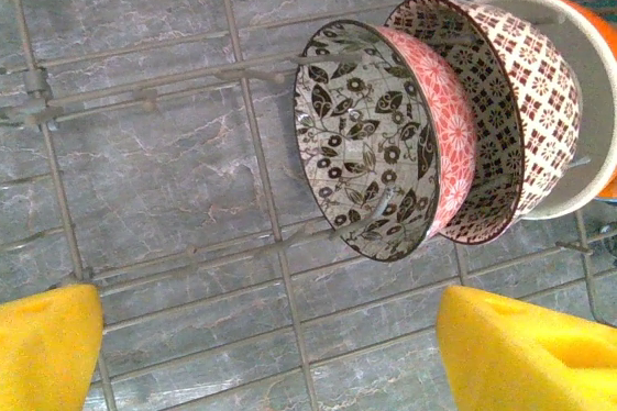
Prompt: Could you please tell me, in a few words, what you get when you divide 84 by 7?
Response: It is twelve.

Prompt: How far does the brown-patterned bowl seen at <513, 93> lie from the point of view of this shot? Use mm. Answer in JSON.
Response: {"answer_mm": 149}

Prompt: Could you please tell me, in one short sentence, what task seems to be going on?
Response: A gripper seems to be picking up or placing bowls on a wire rack.

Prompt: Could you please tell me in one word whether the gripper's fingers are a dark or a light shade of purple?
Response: Yellow

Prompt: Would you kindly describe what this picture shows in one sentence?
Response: Several patterned bowls stand on their sides in a row on a metal wire rack above a grey, marble-like surface, with two gripper fingers at the bottom corners.

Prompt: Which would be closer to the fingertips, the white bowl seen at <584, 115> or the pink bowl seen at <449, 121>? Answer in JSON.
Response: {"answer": "pink bowl"}

